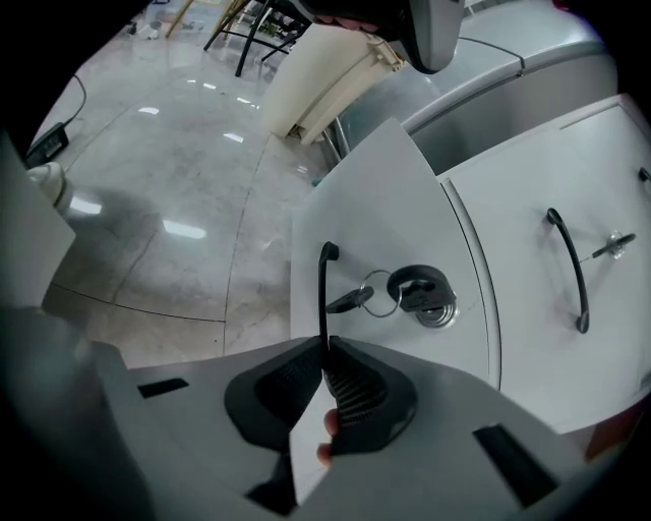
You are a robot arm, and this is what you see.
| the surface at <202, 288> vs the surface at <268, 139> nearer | the surface at <202, 288> |
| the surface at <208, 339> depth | 17.3 cm |
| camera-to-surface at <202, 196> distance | 21.8 cm |
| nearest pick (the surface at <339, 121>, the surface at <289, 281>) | the surface at <289, 281> |
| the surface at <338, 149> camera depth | 47.4 cm |
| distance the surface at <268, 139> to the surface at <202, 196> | 27.5 cm |
